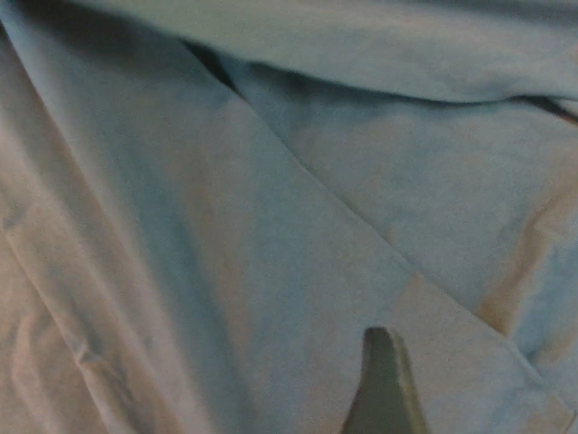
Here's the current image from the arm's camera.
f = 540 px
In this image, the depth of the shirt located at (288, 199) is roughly 30 cm.
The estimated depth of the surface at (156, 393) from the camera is 28 cm.
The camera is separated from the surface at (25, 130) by 30 cm.
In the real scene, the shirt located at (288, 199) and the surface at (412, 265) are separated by 8 cm, point to point.
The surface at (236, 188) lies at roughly 30 cm from the camera.
